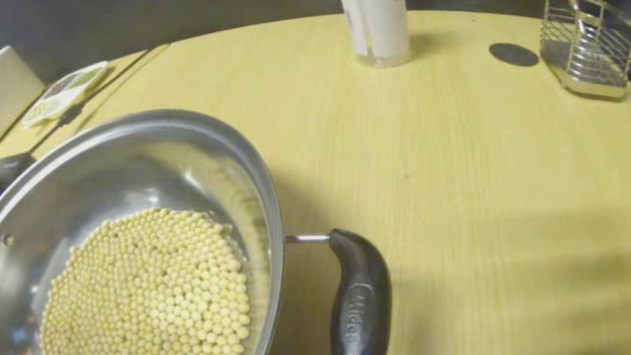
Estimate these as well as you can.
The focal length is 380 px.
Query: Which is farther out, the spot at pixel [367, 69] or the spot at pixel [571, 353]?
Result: the spot at pixel [367, 69]
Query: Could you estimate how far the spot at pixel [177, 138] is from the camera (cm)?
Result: 22.9 cm
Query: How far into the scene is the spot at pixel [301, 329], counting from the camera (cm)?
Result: 19.4 cm
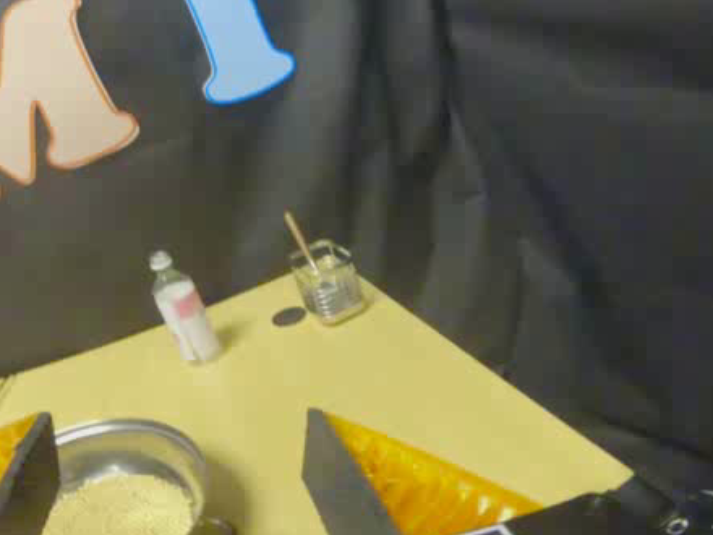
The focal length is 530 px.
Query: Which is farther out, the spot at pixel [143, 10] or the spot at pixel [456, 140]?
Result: the spot at pixel [456, 140]
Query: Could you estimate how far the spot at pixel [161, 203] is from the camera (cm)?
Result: 80.7 cm
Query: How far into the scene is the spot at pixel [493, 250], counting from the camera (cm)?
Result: 105.6 cm
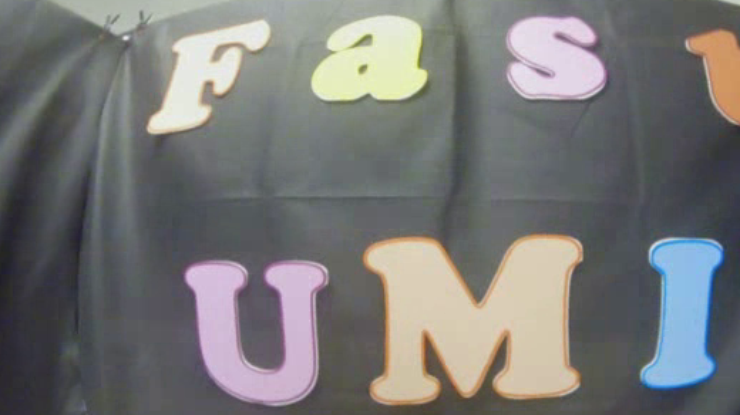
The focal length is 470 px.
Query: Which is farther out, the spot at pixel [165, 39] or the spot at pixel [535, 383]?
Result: the spot at pixel [165, 39]
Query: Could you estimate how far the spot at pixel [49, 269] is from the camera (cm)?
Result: 82.9 cm
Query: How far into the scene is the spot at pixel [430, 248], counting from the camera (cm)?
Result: 78.0 cm
